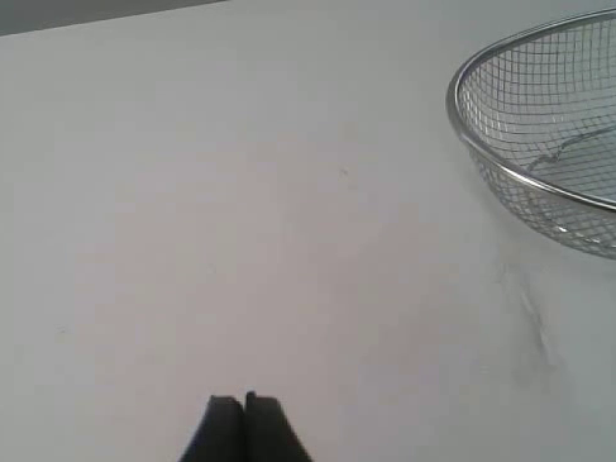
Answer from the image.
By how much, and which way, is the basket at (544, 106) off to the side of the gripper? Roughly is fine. Probably 21cm to the right.
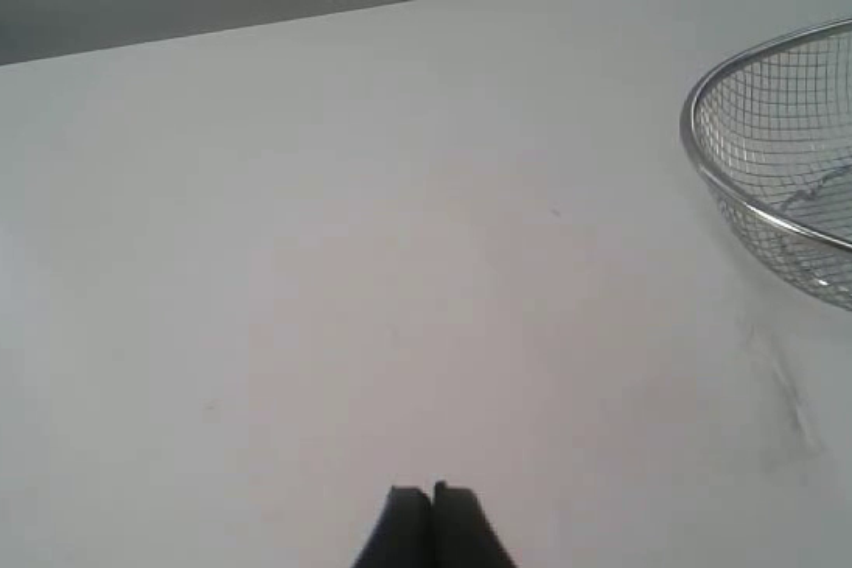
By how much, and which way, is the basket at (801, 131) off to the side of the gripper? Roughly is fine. Probably 21cm to the right.
